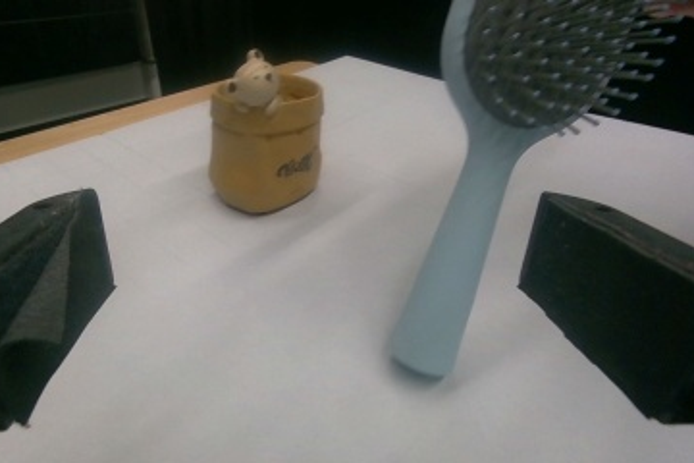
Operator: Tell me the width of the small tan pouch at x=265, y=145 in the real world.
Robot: ~0.071 metres
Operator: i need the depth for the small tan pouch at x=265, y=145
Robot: ~0.267 metres
